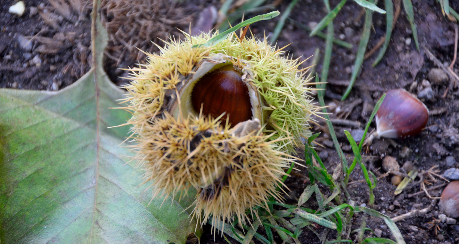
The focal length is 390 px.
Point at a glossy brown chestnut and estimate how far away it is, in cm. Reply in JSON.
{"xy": [222, 95], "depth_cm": 13.7}
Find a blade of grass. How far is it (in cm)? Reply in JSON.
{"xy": [330, 126], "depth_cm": 16.4}
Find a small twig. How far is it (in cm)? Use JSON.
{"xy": [414, 212], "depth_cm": 15.6}
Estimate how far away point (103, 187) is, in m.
0.15
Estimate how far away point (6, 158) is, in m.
0.15
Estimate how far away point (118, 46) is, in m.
0.19
